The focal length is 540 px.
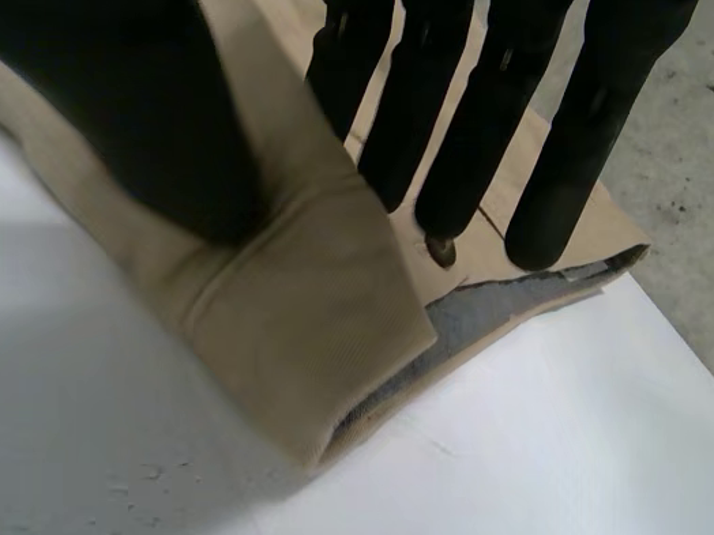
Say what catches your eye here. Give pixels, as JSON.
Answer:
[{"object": "waistband cloth", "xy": [301, 335]}]

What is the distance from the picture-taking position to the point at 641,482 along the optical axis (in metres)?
0.23

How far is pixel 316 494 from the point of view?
4.97 inches

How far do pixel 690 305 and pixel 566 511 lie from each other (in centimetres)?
42.8

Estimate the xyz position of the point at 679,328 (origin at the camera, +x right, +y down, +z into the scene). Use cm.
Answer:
(32.3, 6.1, 53.0)

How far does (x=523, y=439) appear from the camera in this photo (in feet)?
0.64

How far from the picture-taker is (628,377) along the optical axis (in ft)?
1.01

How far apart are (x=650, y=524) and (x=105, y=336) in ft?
0.72

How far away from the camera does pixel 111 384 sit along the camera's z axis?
0.368 ft

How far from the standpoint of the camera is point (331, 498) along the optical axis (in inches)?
5.05

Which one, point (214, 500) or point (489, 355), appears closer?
point (214, 500)

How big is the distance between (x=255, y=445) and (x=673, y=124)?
0.56m

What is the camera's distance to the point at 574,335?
0.965 ft

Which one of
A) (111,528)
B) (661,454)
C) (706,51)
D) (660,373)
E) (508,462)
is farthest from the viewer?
(706,51)

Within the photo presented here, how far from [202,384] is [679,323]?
542 millimetres

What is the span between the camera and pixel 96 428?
10.5 cm

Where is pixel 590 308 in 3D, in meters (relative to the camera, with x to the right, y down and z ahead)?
(0.153, 0.027, 0.350)
